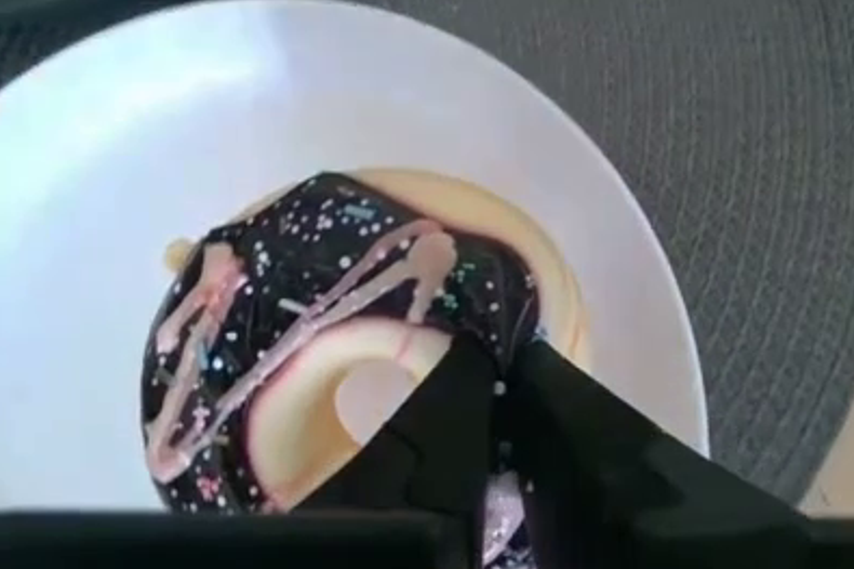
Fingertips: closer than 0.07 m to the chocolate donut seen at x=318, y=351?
yep

